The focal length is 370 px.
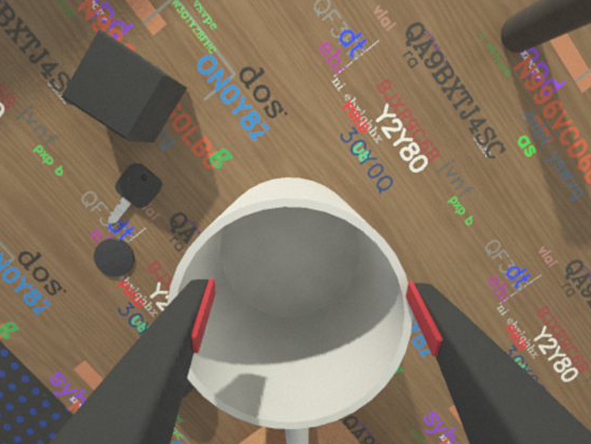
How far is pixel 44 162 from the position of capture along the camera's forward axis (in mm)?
214

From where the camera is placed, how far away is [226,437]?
0.825 ft

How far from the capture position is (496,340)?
241mm

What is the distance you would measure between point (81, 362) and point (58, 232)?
0.09m

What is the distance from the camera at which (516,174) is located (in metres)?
0.22

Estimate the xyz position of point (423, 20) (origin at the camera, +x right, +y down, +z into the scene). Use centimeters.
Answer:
(7.2, -11.3, 20.2)

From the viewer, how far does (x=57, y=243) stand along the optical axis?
0.733ft

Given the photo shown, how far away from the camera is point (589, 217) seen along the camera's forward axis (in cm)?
22.5

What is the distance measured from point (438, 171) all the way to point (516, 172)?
0.154ft

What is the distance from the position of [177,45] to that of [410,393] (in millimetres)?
260

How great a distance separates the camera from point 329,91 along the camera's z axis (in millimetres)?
208

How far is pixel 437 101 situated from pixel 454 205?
0.207 ft

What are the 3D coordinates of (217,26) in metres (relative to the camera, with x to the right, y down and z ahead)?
(-0.044, -0.110, 0.200)

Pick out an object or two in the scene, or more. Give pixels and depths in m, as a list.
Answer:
- cylinder (574, 3): 0.151 m
- block (123, 90): 0.171 m
- mug (296, 308): 0.230 m
- key (135, 189): 0.214 m
- coin (113, 257): 0.224 m

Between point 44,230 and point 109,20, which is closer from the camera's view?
point 109,20

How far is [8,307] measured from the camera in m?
0.23
